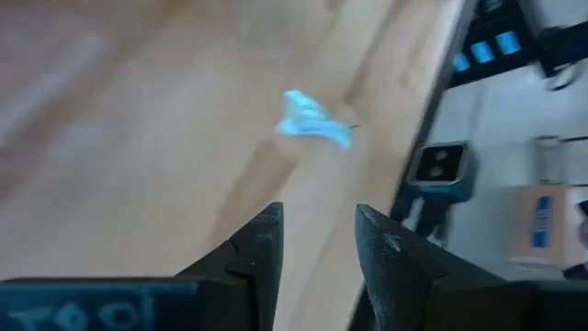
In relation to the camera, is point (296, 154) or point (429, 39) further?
point (429, 39)

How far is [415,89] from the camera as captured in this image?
0.310m

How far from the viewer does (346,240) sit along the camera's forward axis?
0.232 meters

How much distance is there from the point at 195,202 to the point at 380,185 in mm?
162

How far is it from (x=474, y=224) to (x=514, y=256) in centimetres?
31.9

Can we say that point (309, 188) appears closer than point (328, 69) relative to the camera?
Yes

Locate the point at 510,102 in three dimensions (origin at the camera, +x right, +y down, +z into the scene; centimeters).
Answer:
(180.2, -55.6, 247.8)

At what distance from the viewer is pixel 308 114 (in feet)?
0.718

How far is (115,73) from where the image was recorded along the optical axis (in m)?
0.149

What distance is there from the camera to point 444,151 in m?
0.261

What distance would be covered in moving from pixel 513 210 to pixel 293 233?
255.9 cm

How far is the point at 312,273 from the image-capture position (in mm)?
210

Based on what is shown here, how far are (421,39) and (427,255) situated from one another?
322mm

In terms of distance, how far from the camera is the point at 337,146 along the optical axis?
235mm

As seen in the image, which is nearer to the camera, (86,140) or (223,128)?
(86,140)

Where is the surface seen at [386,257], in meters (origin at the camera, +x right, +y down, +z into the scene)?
(0.024, 0.023, 0.078)

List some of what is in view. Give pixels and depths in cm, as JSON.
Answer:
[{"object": "crumpled sachet", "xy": [312, 120], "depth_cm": 22.0}]

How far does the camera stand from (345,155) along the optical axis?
240 mm
